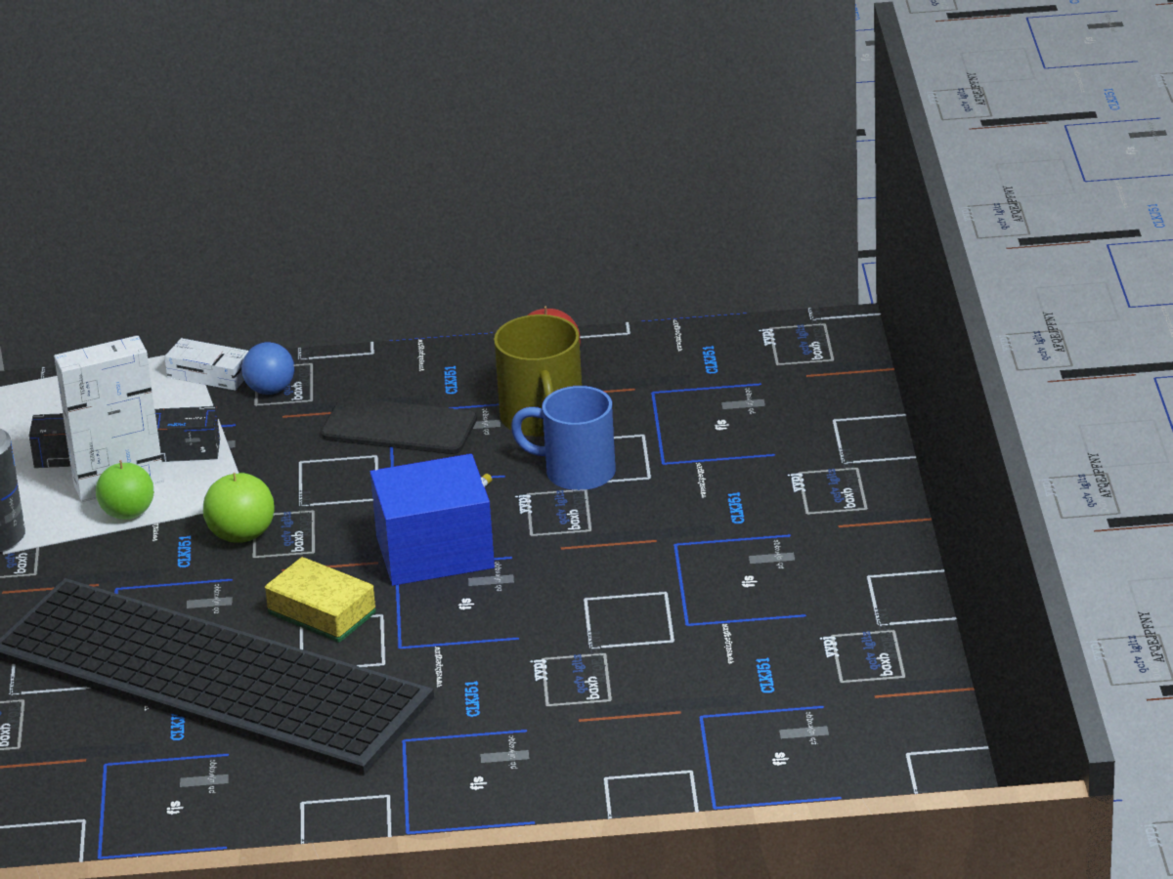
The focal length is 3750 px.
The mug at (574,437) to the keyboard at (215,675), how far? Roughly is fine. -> 0.5 m
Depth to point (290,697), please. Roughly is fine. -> 3.6 m
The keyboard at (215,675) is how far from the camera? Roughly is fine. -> 3.6 m
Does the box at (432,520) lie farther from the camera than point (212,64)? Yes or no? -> No
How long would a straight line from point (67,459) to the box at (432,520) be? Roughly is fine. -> 0.5 m
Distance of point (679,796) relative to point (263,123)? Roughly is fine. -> 1.2 m
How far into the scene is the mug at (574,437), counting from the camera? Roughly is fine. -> 3.9 m
